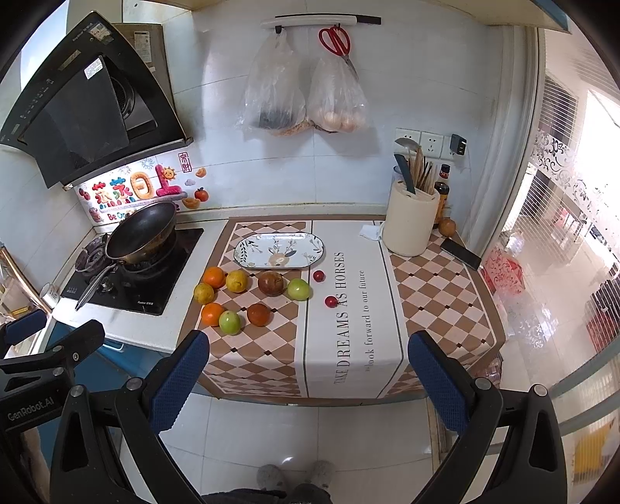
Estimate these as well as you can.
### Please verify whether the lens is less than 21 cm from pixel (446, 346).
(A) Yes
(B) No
B

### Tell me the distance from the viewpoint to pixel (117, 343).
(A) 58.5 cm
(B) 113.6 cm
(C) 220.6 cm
A

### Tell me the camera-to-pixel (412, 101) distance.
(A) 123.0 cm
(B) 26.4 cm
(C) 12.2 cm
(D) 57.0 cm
D

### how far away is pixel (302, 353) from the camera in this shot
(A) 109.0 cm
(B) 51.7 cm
B

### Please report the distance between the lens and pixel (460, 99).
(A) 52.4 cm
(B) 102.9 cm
A

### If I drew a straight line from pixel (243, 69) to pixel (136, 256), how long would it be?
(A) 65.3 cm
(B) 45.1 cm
A

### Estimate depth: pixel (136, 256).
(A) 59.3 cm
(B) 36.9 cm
A

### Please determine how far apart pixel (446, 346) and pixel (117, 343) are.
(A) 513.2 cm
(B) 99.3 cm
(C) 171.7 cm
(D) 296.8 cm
B

